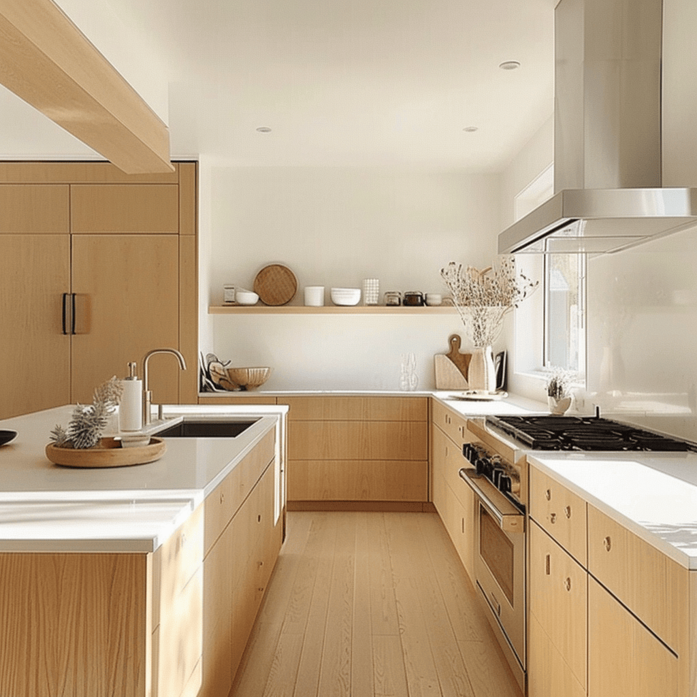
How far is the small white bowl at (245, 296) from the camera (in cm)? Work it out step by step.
Opposite edges: (235, 298), (259, 298)
Real size ≈ 17.9 cm
Apparent size = 259 − 235 = 24 px
Focal length ≈ 760 px
Depth = focal length × real size ÷ apparent size = 760 × 17.9 ÷ 24 = 566.8 cm
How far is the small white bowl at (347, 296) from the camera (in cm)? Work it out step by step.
Opposite edges: (330, 296), (360, 297)
Real size ≈ 22.5 cm
Apparent size = √((360 − 330)² + (297 − 296)²) = 30 px
Depth = focal length × real size ÷ apparent size = 760 × 22.5 ÷ 30 = 570.0 cm
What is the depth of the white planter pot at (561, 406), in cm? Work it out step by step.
Opposite edges: (547, 402), (571, 402)
Real size ≈ 11.7 cm
Apparent size = 571 − 547 = 24 px
Depth = focal length × real size ÷ apparent size = 760 × 11.7 ÷ 24 = 370.5 cm
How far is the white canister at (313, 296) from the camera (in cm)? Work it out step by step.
Opposite edges: (314, 286), (314, 306)
Real size ≈ 15.4 cm
Apparent size = 306 − 286 = 20 px
Depth = focal length × real size ÷ apparent size = 760 × 15.4 ÷ 20 = 585.2 cm
